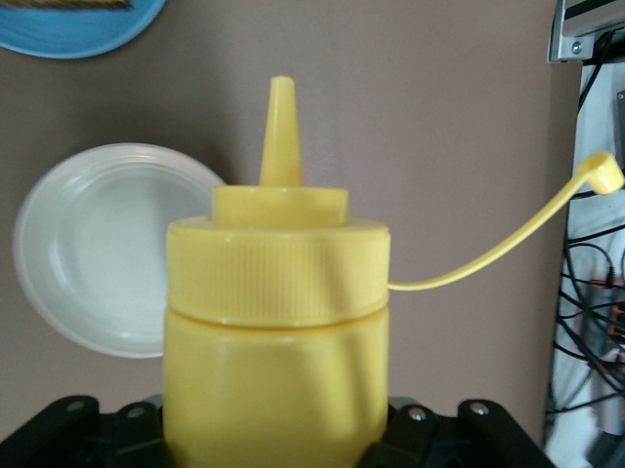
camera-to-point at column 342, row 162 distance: 37.4 centimetres
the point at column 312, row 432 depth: 8.6 centimetres
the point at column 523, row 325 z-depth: 46.5 centimetres
